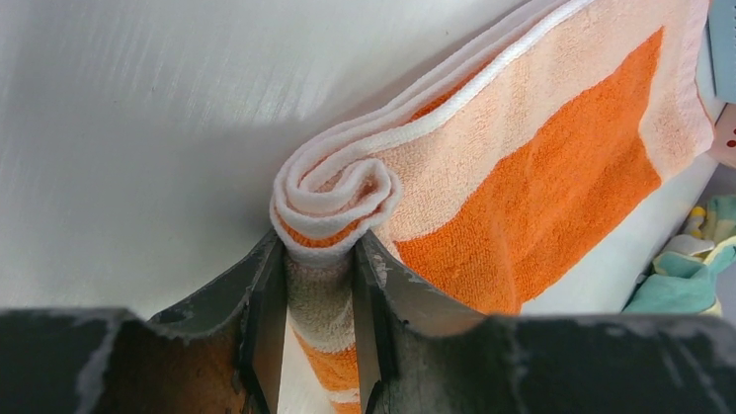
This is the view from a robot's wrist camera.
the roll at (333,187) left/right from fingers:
Right: 0.5 cm.
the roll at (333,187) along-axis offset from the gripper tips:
0.6 cm.
